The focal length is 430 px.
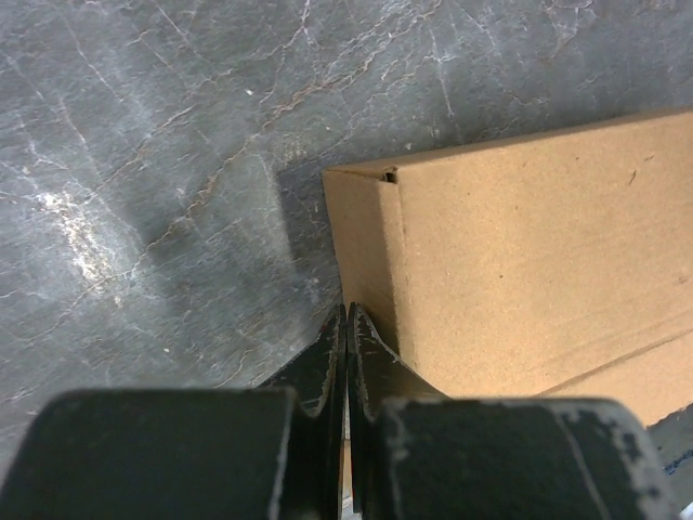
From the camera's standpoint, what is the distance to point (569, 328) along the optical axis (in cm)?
14.8

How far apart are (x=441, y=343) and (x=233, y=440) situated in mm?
103

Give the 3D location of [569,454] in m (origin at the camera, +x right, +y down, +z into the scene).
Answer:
(0.016, 0.014, 0.031)

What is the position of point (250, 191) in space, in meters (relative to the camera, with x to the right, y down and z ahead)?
(-0.035, -0.024, 0.146)

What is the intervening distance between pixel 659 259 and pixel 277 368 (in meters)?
0.152

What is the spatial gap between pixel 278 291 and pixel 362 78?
0.083 meters

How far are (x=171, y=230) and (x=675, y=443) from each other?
36.5 cm

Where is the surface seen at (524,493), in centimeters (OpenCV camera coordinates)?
(1.2, 1.6, 2.9)

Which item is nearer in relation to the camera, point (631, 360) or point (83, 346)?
point (83, 346)

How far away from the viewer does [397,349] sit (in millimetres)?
126

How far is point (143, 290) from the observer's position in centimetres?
13.9

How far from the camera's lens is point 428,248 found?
11.8 centimetres

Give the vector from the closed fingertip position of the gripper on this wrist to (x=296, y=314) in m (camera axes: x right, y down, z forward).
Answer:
(-0.020, 0.001, 0.014)

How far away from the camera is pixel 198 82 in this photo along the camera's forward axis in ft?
0.432

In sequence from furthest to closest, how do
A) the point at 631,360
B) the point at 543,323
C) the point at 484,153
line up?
the point at 631,360
the point at 543,323
the point at 484,153

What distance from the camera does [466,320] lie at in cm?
12.9

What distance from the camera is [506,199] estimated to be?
125 mm

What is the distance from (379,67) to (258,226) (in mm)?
72

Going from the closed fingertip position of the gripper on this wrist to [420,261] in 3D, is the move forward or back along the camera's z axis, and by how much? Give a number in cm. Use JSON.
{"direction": "back", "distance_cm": 3.1}

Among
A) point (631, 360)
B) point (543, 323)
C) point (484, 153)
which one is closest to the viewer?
point (484, 153)

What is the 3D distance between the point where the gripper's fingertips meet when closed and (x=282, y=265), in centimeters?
3.0

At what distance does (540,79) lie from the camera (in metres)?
0.183

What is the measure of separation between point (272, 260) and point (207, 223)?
1.03 inches

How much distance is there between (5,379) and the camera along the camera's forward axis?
0.130 metres

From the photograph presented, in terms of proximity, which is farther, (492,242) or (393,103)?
(393,103)

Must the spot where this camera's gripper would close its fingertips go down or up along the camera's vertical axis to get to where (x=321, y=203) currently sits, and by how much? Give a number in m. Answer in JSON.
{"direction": "up", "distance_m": 0.041}

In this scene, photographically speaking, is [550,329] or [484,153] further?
[550,329]
